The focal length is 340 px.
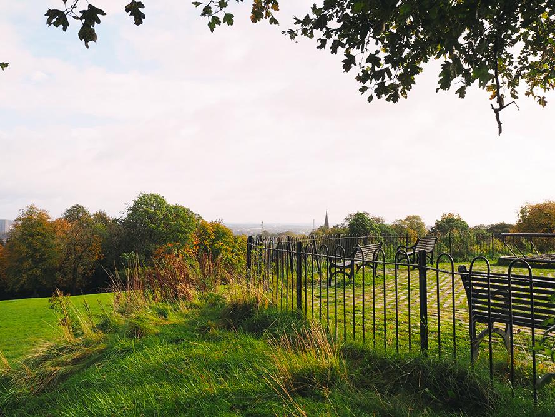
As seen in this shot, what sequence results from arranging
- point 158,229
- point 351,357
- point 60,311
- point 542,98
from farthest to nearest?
point 158,229 → point 60,311 → point 542,98 → point 351,357

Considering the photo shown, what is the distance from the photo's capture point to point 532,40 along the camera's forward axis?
419 cm

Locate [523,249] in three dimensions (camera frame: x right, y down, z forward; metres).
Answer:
(10.65, 1.76, 14.92)

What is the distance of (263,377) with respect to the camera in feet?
11.2

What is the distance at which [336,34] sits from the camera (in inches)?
137

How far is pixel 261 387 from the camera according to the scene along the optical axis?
10.6 feet

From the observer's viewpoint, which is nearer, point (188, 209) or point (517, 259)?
point (517, 259)

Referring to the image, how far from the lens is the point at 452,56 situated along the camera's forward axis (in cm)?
259

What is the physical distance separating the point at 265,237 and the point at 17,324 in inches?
272

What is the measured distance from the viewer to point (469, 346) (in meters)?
4.40

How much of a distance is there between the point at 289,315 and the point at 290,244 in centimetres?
288

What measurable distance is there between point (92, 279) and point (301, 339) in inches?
1476

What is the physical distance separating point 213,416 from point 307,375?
3.07 ft

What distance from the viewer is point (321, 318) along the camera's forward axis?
16.0 feet

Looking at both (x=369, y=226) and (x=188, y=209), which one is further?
(x=188, y=209)

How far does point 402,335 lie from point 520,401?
201cm

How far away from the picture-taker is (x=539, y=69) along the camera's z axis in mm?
4217

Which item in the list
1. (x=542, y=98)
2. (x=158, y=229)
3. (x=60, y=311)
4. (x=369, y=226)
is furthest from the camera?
(x=158, y=229)

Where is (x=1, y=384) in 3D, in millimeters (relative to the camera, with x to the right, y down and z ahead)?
(-3603, 2300, 4502)

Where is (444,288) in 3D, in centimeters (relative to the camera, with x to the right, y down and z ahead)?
(390, 187, 806)

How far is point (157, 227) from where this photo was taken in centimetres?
2460

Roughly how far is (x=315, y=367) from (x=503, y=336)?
79.6 inches

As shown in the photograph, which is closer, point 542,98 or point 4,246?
point 542,98
